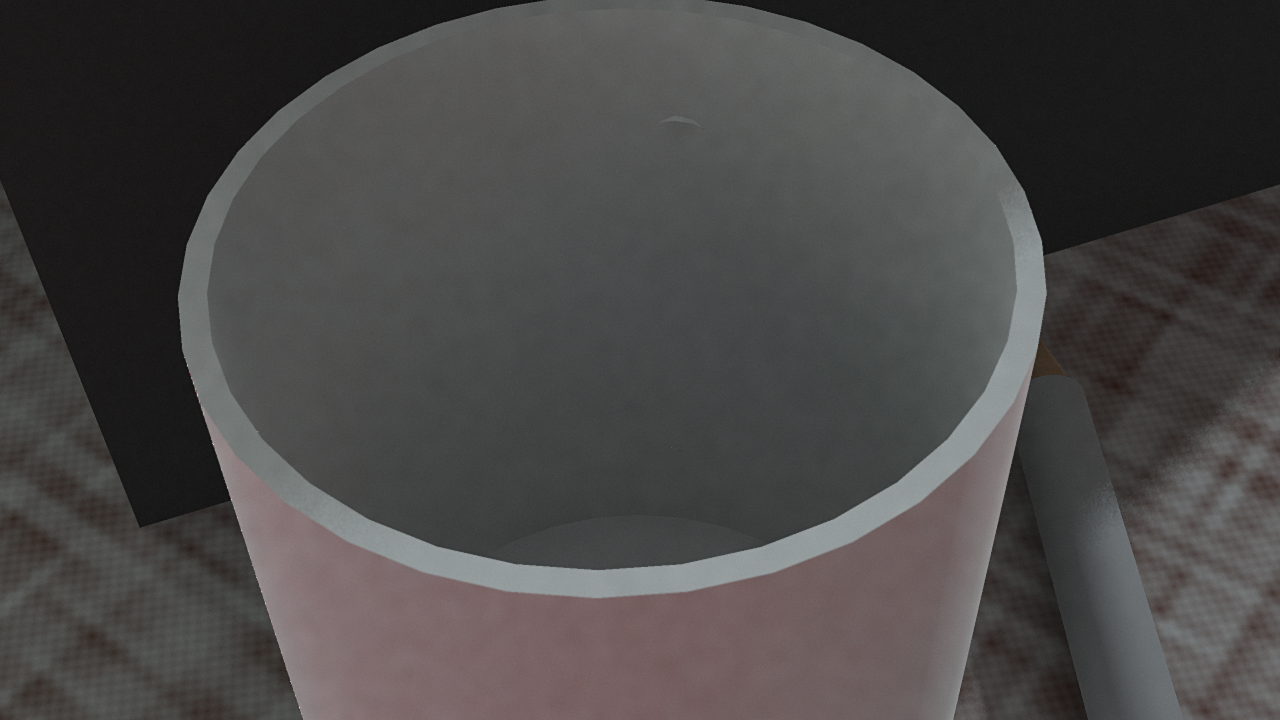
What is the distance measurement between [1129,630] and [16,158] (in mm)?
177

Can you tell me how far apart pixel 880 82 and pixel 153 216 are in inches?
4.37

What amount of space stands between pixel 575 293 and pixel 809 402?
3.8cm

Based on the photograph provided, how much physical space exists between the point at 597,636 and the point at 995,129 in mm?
176

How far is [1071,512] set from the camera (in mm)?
268

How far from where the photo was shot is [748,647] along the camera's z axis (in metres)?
0.154

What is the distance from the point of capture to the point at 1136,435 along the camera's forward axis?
0.296m

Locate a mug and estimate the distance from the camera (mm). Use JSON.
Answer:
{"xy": [617, 370], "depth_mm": 254}

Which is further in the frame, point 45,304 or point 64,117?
point 45,304

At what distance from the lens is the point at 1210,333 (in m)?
0.313

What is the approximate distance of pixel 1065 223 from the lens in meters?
0.324

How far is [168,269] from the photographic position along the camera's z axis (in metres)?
0.250

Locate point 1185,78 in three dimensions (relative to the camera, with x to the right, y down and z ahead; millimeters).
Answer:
(102, -53, 307)

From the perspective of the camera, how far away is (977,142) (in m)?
0.186

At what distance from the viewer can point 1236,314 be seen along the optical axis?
0.316 meters

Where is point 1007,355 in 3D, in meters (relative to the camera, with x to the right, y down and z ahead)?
(0.037, 0.000, 0.164)

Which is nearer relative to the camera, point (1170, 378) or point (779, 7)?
point (779, 7)

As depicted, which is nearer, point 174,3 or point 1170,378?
point 174,3
